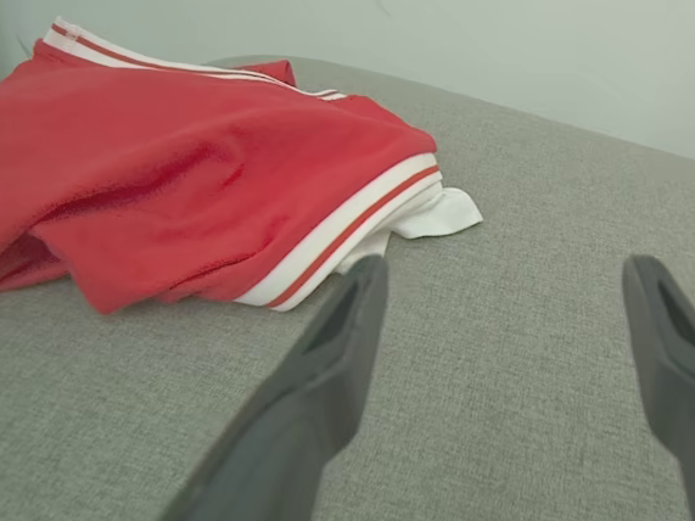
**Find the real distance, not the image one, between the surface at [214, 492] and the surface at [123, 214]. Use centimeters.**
Close to 19.7 cm.

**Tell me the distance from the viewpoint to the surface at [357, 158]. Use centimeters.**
It's 27.4 cm away.

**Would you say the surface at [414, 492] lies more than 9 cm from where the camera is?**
Yep

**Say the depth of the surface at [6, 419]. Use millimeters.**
It's about 223 mm away.

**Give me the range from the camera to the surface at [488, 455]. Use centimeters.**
Around 20.5 cm.

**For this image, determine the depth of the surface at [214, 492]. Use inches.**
Depth: 2.7 in.

